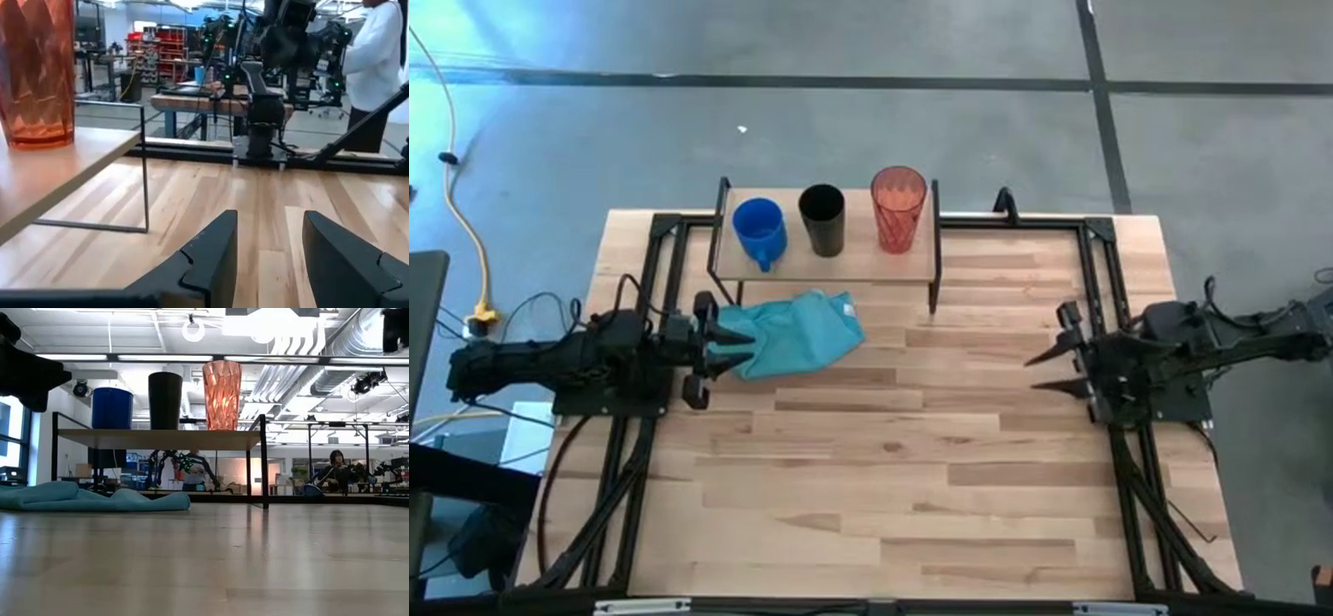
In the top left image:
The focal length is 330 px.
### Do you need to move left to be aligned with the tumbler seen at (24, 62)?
yes

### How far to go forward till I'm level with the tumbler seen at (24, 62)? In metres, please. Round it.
about 0.22 m

